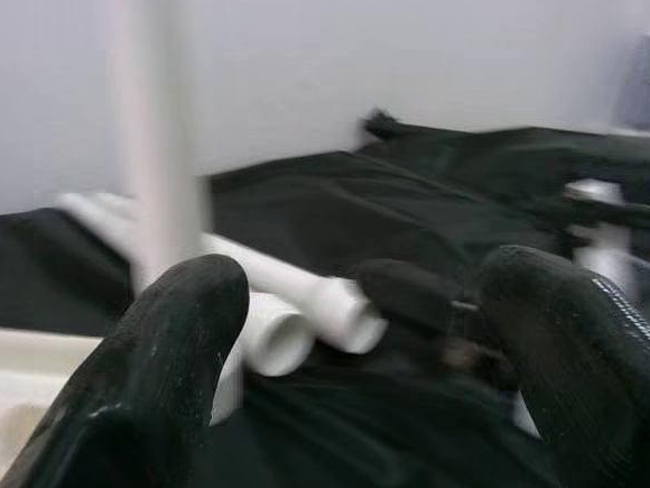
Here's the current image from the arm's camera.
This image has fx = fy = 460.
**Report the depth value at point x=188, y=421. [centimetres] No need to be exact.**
around 7 cm

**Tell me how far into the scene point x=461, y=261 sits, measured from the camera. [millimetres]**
around 402 mm

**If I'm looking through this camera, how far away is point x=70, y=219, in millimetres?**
around 442 mm

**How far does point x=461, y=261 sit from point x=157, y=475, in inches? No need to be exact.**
around 15 in

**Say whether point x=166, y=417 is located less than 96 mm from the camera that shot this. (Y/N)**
Y

